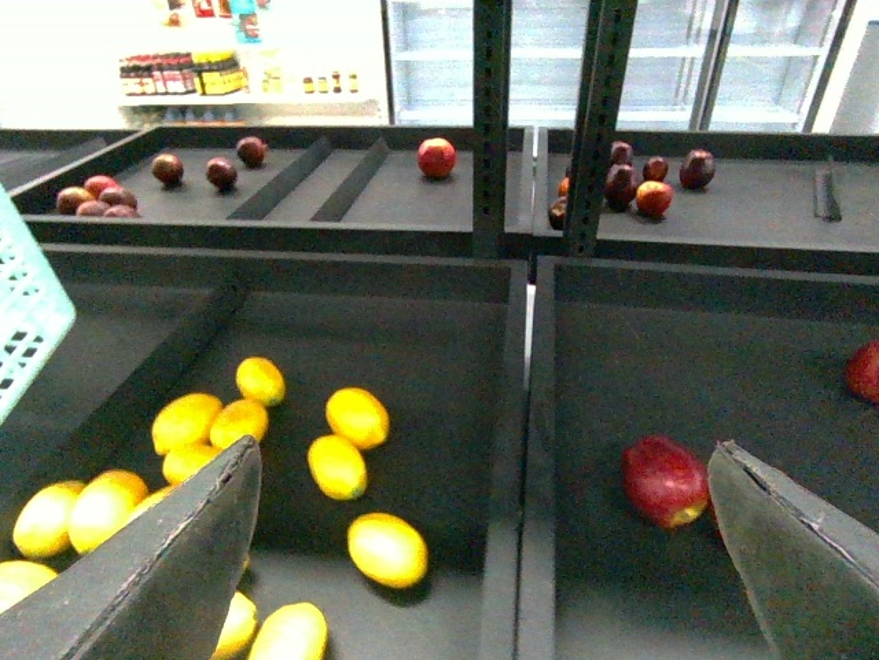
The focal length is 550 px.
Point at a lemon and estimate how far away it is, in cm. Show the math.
Location: (387, 547)
Edges: (348, 551), (427, 551)
Size in the image = 427 - 348 = 79 px
True size: about 7.4 cm
Distance from the camera = focal length * true size / size in the image = 550 * 7.4 / 79 = 51.5 cm
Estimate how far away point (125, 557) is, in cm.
6.9
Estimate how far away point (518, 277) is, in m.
0.856
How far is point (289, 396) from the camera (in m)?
0.746
